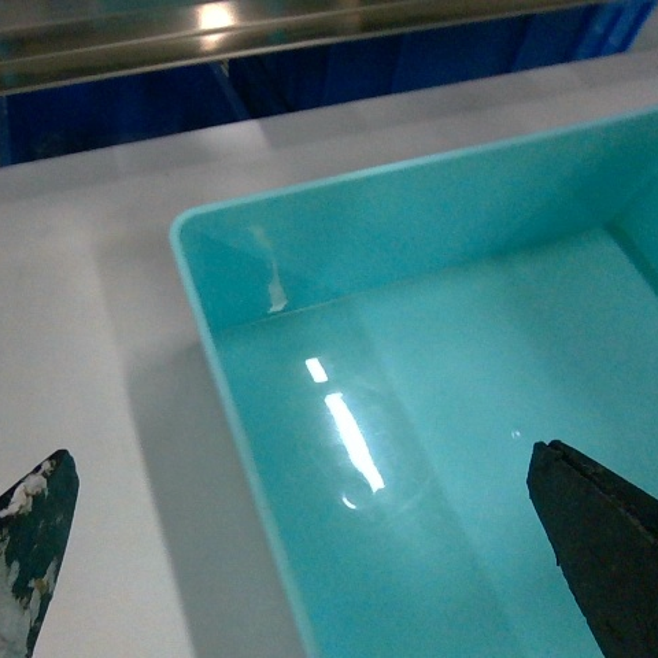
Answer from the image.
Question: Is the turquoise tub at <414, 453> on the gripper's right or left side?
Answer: Right, judging by the image.

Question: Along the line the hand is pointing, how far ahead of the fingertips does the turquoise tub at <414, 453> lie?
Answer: Around 14.6 cm forward.

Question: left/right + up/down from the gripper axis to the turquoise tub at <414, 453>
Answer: The gripper should go 7.6 cm right and 12.9 cm down.

